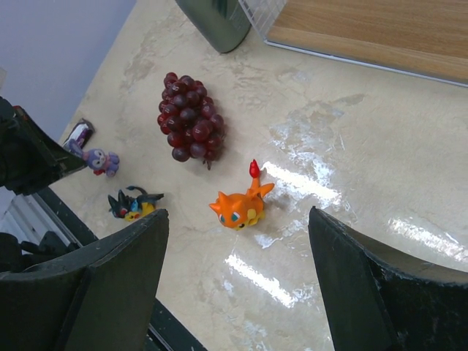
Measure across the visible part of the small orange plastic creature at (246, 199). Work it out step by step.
Actual size ≈ 6.0 cm
Edges: (221, 223), (262, 185)
Size in the image = √((262 - 221)² + (223 - 185)²) = 56 px
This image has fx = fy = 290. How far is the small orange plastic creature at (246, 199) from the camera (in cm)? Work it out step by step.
Distance = focal length × actual size / size in the image = 290 × 6.0 / 56 = 31.1 cm
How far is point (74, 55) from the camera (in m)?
0.61
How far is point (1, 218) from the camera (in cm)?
64.3
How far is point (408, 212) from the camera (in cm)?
26.7
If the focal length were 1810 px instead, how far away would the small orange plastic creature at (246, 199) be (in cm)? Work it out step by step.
Distance = focal length × actual size / size in the image = 1810 × 6.0 / 56 = 193.9 cm
